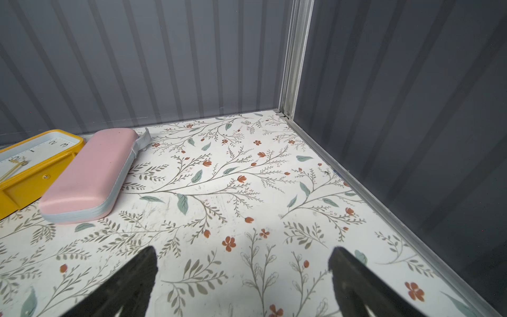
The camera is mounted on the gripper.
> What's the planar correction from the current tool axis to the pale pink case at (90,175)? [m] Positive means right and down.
[-0.211, 0.042]
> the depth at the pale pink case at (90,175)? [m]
0.240
